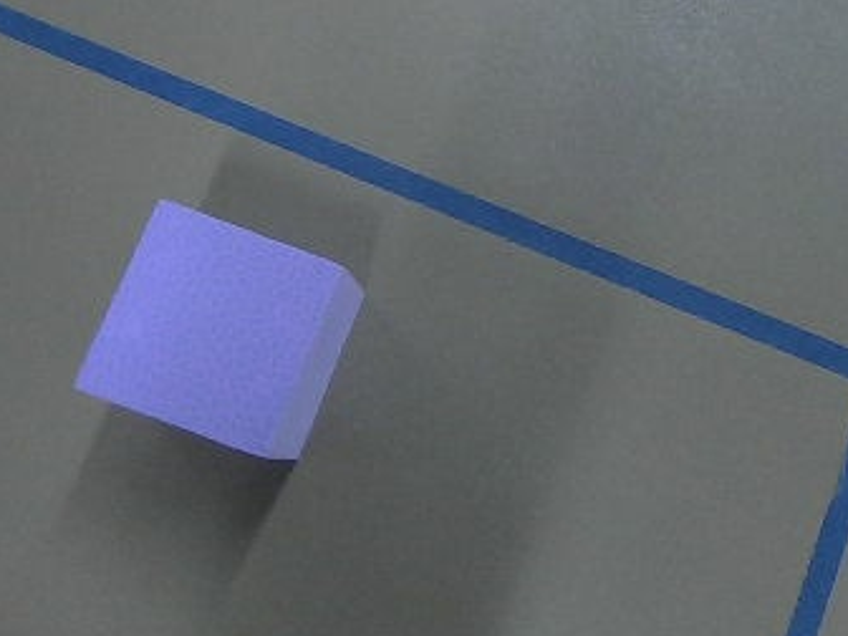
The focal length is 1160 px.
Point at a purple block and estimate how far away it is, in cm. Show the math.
Pixel: (228, 321)
Opposite edges: (186, 427), (258, 236)
Size in the image = √((258 - 186)² + (427 - 236)²) = 204 px
True size ≈ 5.9 cm
Distance = focal length × true size / size in the image = 1160 × 5.9 / 204 = 33.5 cm
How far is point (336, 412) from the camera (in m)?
0.400
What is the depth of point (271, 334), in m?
0.346
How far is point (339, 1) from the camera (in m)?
0.436
